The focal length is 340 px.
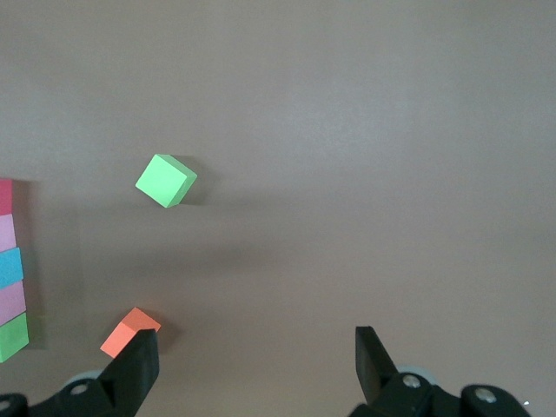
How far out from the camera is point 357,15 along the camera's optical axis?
0.527 meters

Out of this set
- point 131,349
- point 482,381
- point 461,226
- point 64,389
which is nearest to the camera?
point 64,389

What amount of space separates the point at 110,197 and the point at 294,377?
0.465 metres

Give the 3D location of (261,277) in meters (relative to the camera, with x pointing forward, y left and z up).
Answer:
(0.595, 0.032, -0.120)

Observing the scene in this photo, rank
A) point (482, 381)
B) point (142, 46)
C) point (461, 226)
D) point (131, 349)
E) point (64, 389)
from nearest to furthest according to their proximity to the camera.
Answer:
point (64, 389)
point (131, 349)
point (142, 46)
point (461, 226)
point (482, 381)

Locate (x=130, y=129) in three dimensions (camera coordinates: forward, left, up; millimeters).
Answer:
(556, 248, 135)

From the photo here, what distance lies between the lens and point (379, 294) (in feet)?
1.970

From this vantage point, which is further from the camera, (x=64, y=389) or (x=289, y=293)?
(x=289, y=293)

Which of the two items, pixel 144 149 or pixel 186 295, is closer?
pixel 144 149

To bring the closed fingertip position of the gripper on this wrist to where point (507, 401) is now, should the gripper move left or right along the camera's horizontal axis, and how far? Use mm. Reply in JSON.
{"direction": "right", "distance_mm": 75}

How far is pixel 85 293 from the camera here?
1.972 ft

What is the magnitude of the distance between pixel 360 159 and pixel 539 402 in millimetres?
577

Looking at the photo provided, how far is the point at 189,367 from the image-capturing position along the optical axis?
2.044ft

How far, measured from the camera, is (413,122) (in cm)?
55.3

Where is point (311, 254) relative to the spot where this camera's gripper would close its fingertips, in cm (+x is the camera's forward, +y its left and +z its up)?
(42.5, -6.5, -1.8)

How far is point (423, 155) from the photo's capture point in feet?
1.844

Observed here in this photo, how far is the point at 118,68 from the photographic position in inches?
21.31

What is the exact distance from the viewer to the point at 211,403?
0.635m

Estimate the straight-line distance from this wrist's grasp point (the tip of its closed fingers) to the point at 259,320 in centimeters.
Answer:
46.7

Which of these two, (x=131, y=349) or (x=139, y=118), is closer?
(x=131, y=349)

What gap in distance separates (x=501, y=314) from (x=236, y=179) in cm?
53.5

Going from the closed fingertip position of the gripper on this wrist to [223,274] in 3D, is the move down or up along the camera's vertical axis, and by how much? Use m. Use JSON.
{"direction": "down", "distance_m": 0.054}

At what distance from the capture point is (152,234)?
58.4 centimetres

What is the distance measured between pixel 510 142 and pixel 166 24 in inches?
23.48

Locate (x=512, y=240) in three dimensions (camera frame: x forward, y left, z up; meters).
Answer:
(0.584, -0.408, -0.053)

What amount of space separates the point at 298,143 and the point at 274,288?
0.257 m

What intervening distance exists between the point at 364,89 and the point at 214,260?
38.3cm
